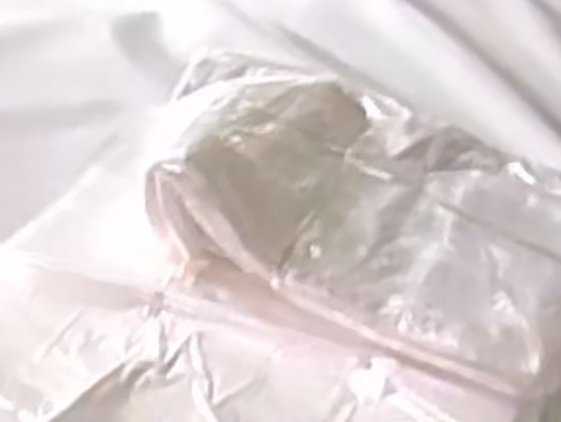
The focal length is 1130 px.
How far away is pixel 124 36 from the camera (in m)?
0.931

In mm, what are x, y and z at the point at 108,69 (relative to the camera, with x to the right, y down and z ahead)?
(-134, -111, 877)

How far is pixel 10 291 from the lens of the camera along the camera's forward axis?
65.3 centimetres

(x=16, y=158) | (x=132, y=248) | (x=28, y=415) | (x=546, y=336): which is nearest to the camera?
(x=28, y=415)

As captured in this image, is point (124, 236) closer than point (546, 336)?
No

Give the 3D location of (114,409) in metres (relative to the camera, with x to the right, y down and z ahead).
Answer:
(-0.085, 0.101, 0.578)

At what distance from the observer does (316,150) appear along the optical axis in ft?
2.409

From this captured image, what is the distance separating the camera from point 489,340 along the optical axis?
618 millimetres

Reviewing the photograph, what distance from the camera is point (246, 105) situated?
0.754 metres

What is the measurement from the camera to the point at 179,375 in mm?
609

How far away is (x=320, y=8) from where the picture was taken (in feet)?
3.496

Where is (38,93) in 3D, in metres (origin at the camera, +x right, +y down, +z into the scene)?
(-0.184, -0.089, 0.848)

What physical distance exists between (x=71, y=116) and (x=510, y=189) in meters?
0.319

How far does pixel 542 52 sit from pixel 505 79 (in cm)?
5.6

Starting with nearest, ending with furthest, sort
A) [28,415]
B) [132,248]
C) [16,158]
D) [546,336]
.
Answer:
1. [28,415]
2. [546,336]
3. [132,248]
4. [16,158]

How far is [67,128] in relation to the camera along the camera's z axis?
81.1cm

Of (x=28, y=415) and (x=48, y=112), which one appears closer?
(x=28, y=415)

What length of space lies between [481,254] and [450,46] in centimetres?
37.4

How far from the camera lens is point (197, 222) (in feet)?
2.147

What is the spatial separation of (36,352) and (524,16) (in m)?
0.624

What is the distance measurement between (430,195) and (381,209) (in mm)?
36

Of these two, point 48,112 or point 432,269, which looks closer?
point 432,269

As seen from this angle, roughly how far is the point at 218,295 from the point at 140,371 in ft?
0.253
